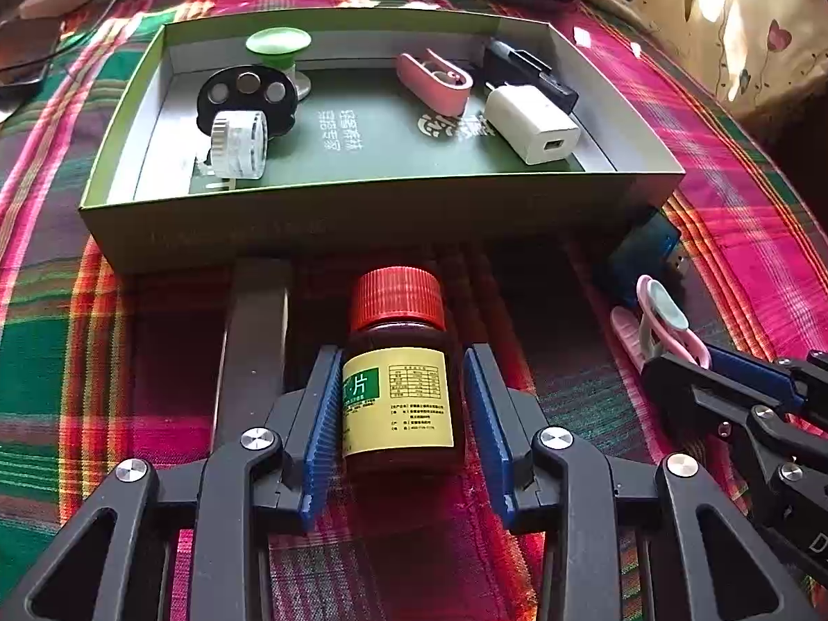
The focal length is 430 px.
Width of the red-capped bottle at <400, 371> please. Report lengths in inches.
1.2in
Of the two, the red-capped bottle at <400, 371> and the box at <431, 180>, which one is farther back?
the box
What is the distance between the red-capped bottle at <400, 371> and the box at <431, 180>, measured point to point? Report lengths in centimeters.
6.2cm
